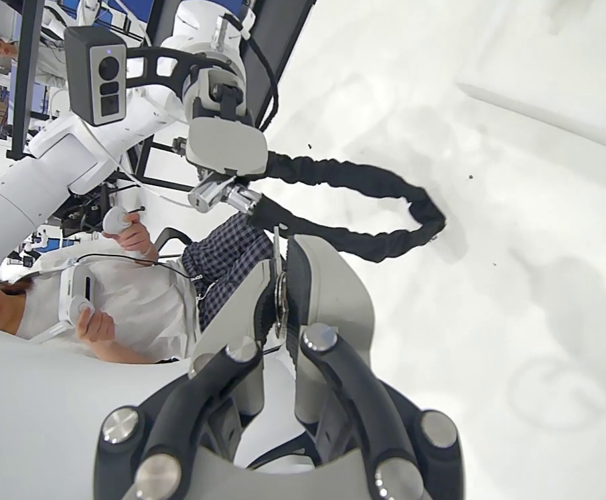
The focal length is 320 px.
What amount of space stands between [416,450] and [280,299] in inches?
2.56

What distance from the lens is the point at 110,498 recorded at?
0.053 metres

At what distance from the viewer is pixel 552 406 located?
308 mm

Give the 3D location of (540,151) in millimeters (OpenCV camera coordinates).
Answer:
(250, -104, 338)

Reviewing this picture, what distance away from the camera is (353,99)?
1.746 ft

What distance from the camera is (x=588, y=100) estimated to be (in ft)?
0.925

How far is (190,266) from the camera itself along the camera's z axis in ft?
3.228

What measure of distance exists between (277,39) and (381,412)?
1232 millimetres

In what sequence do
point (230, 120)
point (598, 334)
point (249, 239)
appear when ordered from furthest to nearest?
point (249, 239) → point (598, 334) → point (230, 120)

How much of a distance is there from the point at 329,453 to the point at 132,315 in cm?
89.7

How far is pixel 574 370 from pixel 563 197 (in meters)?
0.170

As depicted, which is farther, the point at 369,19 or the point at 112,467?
the point at 369,19

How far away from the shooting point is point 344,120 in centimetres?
54.3

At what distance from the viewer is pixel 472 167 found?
38.9cm

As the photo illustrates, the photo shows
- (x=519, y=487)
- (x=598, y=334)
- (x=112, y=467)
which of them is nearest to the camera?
(x=112, y=467)

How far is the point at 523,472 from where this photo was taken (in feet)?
1.043

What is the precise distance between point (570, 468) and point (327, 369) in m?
0.379

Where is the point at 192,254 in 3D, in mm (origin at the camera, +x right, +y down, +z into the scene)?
(-350, 15, 991)

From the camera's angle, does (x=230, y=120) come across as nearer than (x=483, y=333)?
Yes

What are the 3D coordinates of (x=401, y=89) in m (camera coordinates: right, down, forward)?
(0.140, -0.231, 0.466)

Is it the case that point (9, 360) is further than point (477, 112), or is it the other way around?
point (477, 112)

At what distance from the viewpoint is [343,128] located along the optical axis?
542 millimetres

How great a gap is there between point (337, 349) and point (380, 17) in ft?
1.918
